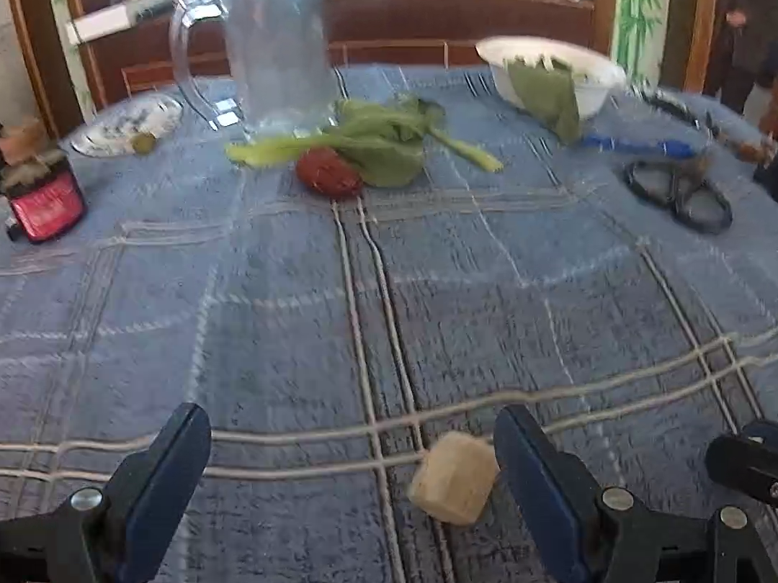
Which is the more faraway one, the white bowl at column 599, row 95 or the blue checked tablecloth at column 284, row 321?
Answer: The more distant is the white bowl.
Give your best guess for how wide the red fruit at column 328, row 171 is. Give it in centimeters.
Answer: Approximately 2.9 cm.
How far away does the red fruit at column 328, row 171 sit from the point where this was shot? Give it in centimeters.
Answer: It's about 26.4 cm away.
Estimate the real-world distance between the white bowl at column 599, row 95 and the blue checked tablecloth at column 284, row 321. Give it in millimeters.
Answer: About 348 mm.
